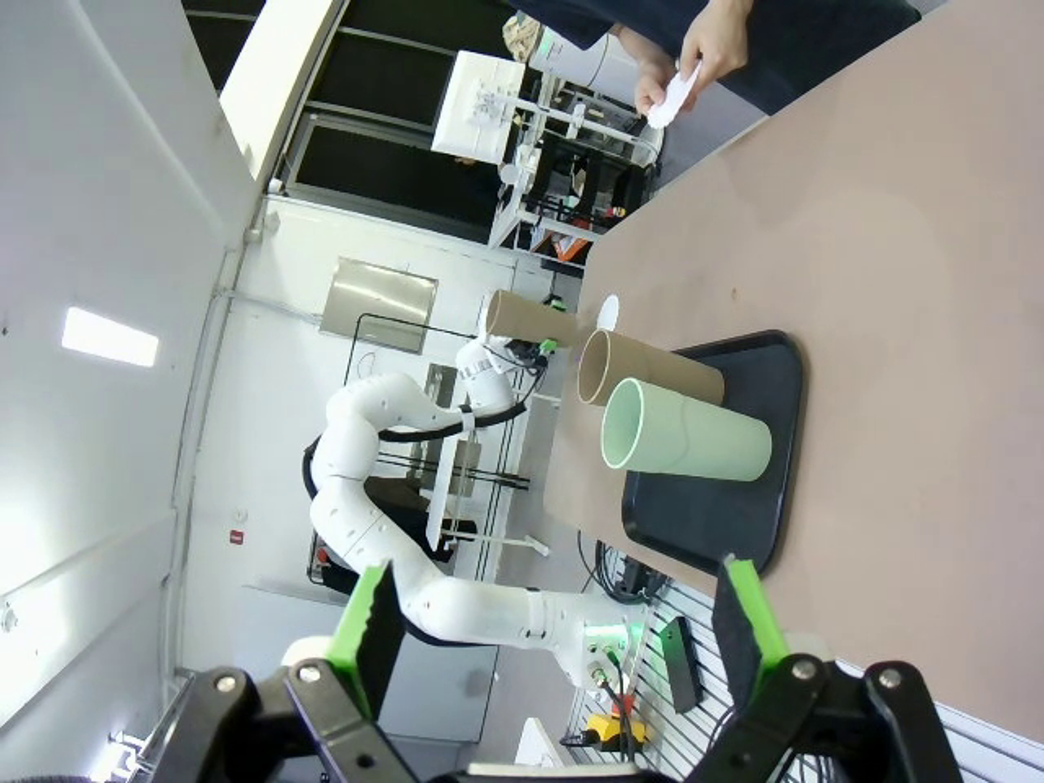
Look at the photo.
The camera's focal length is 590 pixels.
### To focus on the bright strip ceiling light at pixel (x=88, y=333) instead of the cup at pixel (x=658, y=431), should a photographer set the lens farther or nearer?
farther

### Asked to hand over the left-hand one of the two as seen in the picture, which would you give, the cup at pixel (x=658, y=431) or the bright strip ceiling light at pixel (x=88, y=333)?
the bright strip ceiling light

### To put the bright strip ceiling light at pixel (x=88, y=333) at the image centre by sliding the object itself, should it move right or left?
right

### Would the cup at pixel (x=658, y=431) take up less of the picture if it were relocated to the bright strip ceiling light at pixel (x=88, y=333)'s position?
yes

